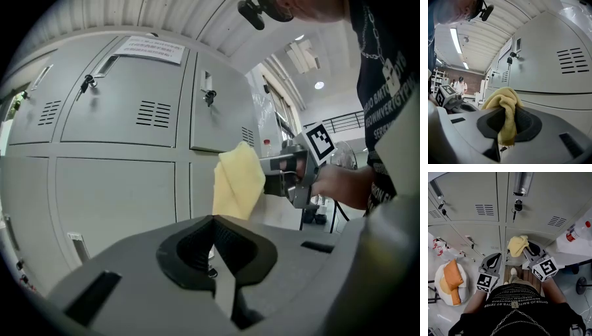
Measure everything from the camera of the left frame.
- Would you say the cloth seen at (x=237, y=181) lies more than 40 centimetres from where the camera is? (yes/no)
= No.
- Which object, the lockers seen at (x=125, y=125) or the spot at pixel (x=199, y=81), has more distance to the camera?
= spot at pixel (x=199, y=81)
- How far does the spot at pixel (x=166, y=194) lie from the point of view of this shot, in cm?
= 18.3
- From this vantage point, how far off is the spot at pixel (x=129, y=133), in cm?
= 15.5
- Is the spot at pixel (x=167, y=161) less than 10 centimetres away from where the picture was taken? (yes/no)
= No.
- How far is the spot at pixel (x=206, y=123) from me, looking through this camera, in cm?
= 23.3
